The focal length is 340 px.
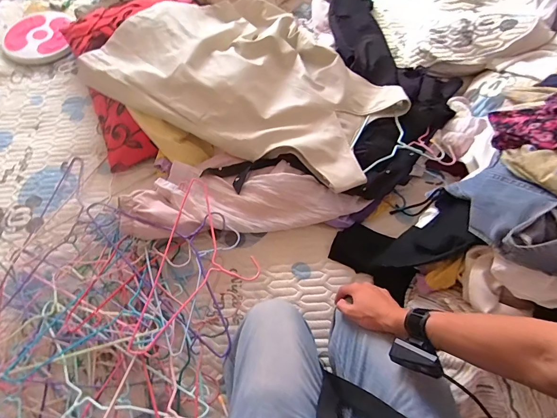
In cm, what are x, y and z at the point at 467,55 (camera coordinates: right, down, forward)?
(52.7, -43.5, 103.6)

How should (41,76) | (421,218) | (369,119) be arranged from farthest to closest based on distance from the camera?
1. (41,76)
2. (369,119)
3. (421,218)

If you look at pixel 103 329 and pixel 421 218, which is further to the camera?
pixel 421 218

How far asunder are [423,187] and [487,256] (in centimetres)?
29.7

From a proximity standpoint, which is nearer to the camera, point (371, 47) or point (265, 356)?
point (265, 356)

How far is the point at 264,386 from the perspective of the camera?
1.738ft

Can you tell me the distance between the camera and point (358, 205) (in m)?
0.834

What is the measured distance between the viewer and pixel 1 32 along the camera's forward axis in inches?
43.29

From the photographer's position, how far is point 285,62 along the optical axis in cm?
96.4

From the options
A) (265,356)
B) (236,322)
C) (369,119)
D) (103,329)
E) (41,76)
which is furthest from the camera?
(41,76)

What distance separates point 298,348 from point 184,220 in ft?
1.140

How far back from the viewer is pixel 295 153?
843 mm

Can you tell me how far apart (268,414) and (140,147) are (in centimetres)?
67.6

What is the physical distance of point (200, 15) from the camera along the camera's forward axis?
3.367 feet

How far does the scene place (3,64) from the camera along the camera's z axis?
3.374ft

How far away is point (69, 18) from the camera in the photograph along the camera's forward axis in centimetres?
112.8

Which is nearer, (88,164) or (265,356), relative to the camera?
(265,356)

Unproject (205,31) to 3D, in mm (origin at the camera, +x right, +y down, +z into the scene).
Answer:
(-212, -511, 954)

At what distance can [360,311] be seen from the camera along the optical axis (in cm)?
63.3

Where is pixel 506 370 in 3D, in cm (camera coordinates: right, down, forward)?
(27.1, 19.4, 45.8)

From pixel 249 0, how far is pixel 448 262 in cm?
100.8

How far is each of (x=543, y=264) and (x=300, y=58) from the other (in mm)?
727

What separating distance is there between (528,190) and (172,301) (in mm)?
661
